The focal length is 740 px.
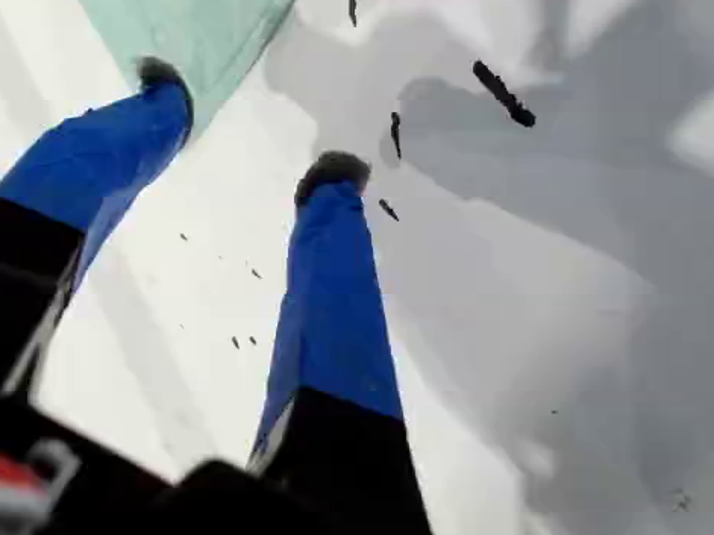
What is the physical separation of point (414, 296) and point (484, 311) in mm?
20

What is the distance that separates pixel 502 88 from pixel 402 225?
0.043 m

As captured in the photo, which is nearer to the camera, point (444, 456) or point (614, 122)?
point (614, 122)

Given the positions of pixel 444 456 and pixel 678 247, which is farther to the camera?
pixel 444 456

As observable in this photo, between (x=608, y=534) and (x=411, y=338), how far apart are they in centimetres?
6.0

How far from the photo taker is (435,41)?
159 millimetres

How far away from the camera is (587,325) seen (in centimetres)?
15.6

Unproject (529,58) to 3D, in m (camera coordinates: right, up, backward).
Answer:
(0.033, 0.041, -0.146)

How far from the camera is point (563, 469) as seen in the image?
0.557 feet

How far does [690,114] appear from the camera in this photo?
130 mm

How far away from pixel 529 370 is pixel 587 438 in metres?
0.018

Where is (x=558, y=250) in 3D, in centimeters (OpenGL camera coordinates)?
(4.1, 0.3, -15.5)

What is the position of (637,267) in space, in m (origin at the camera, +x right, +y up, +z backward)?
(0.052, 0.000, -0.145)

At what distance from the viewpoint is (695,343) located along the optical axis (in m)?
0.142

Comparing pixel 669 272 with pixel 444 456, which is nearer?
pixel 669 272

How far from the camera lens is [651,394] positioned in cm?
15.1

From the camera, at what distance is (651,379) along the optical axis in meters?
0.150

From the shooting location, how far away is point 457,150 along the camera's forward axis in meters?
0.164

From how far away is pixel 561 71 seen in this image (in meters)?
0.143

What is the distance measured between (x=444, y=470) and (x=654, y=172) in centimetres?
9.5
